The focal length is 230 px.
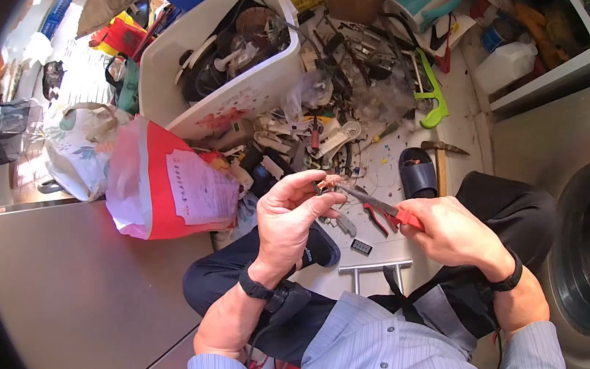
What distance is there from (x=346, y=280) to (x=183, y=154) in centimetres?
66.8

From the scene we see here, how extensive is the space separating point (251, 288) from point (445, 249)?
24.8cm

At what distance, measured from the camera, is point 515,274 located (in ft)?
0.549

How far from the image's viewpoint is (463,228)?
0.205 metres

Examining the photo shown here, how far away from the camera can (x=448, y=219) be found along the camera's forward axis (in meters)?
0.216

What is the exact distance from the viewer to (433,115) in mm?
544

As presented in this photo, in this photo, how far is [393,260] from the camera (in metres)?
0.703

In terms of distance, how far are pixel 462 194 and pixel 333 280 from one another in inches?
21.20

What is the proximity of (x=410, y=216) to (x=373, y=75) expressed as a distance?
575 mm

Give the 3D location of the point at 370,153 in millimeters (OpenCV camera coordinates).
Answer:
(244, -100, 704)

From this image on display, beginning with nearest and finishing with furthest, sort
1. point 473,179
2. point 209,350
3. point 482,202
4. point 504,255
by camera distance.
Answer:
point 504,255 < point 209,350 < point 482,202 < point 473,179

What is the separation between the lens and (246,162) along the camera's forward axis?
29.27 inches

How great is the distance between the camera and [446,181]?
0.622m

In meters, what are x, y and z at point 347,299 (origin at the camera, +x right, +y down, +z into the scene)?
(0.103, 0.239, 0.417)

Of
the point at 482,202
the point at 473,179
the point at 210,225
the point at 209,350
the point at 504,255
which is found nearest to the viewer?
the point at 504,255

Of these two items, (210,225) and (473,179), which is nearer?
(473,179)

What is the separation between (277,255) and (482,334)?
0.426 meters

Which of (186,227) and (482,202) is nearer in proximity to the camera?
(482,202)

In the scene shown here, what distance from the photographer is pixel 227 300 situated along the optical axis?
0.301m

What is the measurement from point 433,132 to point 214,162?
724 mm

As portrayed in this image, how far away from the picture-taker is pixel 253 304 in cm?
29.0

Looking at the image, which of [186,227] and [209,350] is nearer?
[209,350]

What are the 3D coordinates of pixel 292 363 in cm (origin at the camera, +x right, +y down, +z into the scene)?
(-1.8, 37.7, 37.1)
